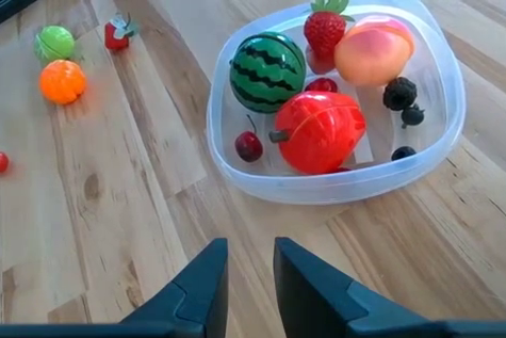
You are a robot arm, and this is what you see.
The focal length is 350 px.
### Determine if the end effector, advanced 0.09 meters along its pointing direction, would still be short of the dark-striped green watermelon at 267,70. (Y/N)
Y

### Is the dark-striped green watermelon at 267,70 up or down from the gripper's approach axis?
up

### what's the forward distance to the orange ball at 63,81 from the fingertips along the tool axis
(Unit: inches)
13.3

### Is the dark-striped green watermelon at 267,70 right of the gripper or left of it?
right

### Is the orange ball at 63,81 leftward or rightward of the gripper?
left

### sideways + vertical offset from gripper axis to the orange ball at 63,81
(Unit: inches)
7.9 to the left and 1.5 up

